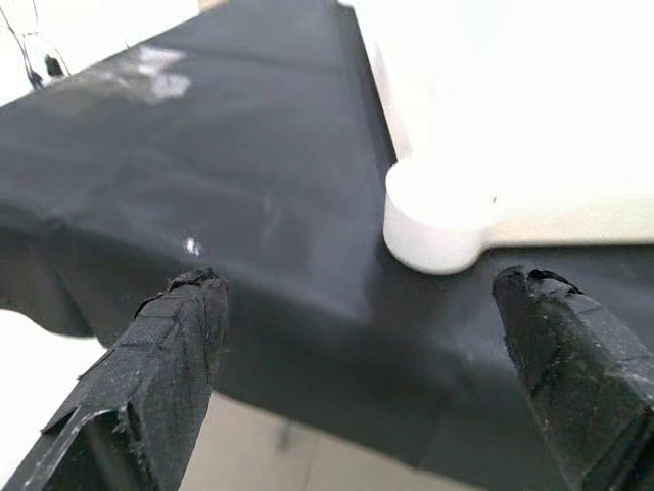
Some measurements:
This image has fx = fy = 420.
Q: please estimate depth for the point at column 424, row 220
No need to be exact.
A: That's 176mm.
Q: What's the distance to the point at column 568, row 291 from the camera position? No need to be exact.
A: 84mm.
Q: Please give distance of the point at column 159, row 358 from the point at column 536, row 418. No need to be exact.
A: Around 73mm, point to point.
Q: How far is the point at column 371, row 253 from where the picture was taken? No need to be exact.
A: Depth: 214mm.
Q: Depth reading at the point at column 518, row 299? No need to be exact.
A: 92mm from the camera.
